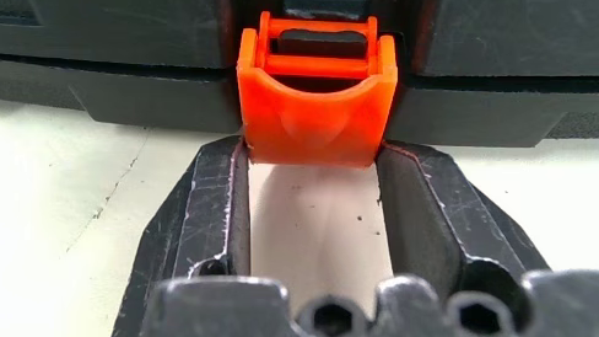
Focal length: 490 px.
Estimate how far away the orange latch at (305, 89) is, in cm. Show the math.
Real size: about 2.7 cm
Opposite edges: (238, 86), (394, 94)
Size in pixels = sqrt((394 - 238)^2 + (94 - 86)^2) = 156 px
Depth = focal length * real size / size in pixels = 490 * 2.7 / 156 = 8.5 cm
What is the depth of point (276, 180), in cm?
12.4
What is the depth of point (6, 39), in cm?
9.9
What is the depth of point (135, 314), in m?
0.062
